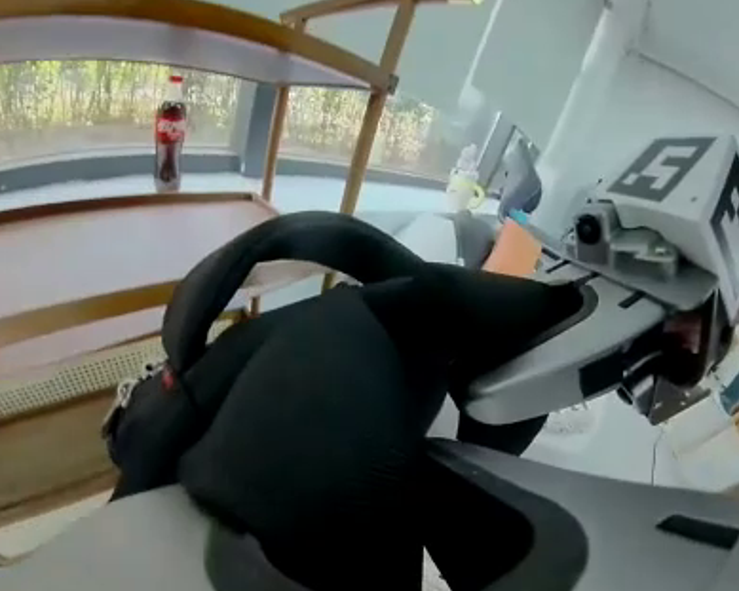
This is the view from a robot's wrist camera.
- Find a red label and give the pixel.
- [171, 137]
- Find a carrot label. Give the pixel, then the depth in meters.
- Can't see any carrot label.
